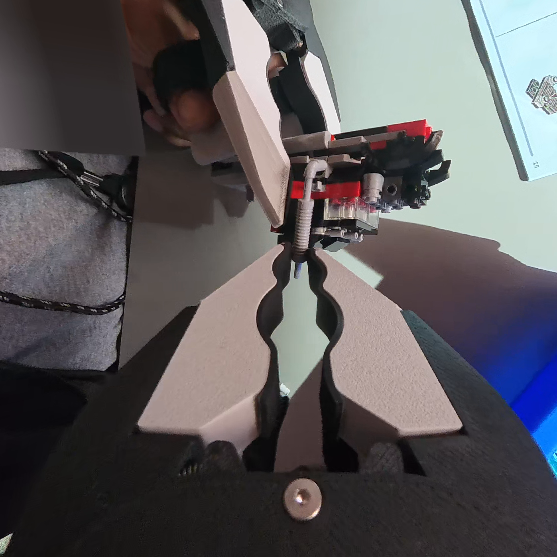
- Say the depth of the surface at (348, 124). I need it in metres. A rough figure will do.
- 0.23 metres.
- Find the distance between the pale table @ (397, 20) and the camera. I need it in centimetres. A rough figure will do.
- 22 centimetres.
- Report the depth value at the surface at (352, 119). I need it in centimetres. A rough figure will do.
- 23 centimetres.
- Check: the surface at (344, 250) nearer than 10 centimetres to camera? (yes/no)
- No.
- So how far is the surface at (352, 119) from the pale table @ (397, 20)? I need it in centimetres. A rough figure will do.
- 7 centimetres.
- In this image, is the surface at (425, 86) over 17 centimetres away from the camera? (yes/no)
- Yes.
